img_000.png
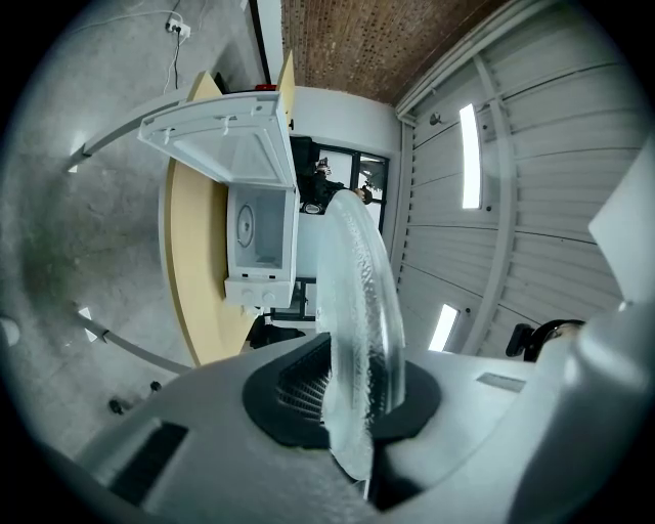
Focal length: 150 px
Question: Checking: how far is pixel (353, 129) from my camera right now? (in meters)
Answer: roughly 2.45 meters

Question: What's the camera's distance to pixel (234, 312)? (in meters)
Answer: roughly 0.60 meters

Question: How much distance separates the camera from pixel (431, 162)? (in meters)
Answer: roughly 2.10 meters

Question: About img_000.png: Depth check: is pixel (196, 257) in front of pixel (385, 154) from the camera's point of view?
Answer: yes

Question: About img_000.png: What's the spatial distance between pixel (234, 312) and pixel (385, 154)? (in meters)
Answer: roughly 3.63 meters

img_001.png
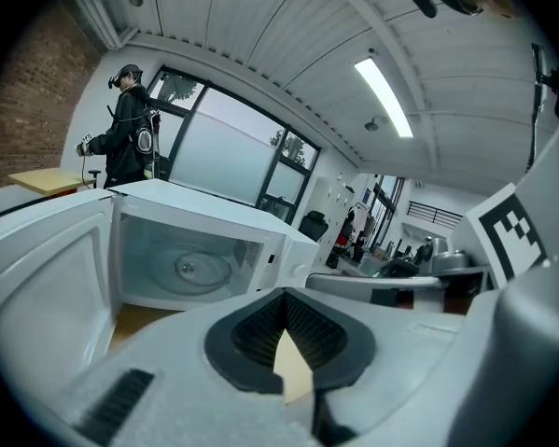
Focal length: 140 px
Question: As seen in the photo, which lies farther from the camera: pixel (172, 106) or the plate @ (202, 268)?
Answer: pixel (172, 106)

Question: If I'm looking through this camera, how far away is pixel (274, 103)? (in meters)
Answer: roughly 2.08 meters

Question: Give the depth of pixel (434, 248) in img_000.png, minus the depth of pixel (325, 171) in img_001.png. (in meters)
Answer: -0.81 meters

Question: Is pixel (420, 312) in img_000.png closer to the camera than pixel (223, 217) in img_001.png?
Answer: no

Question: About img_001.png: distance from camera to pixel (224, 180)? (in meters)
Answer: roughly 2.40 meters

